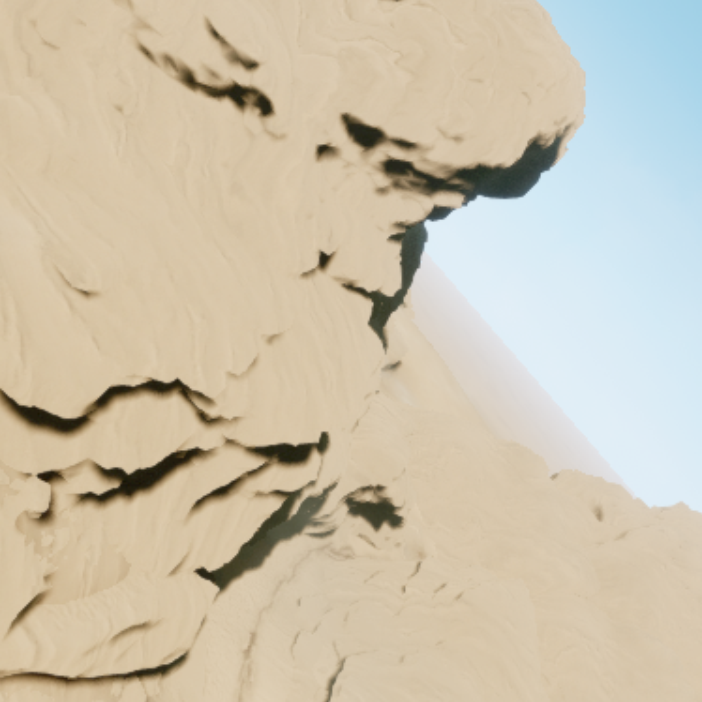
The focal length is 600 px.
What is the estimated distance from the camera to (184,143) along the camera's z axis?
103 ft

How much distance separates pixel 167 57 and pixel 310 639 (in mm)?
40310

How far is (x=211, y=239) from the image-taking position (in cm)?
3137

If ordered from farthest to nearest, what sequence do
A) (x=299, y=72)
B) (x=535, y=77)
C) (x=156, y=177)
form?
(x=535, y=77)
(x=299, y=72)
(x=156, y=177)

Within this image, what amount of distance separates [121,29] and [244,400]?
64.5ft

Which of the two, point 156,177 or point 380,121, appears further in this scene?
point 380,121

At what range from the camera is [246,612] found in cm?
4663

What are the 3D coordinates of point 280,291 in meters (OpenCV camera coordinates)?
(-3.65, -3.36, 32.83)

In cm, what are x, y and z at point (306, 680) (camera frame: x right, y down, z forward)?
(-267, 2210, 4411)

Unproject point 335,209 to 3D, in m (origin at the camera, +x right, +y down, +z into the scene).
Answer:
(-0.84, -8.69, 35.83)

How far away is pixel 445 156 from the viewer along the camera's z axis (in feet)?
115

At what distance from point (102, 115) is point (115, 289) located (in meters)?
9.34

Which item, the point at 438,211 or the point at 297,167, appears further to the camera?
the point at 438,211

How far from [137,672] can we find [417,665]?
19.3 meters

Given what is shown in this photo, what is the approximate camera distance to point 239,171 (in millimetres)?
33352

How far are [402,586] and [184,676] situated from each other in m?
21.2

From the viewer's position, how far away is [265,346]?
105 ft

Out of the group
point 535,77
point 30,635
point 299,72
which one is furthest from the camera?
point 535,77

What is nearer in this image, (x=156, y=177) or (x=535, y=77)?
(x=156, y=177)

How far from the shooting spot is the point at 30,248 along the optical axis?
2596 centimetres

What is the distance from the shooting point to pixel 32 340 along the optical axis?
25.1 metres

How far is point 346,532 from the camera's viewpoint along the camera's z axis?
63716mm

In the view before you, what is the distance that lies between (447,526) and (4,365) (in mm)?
66597
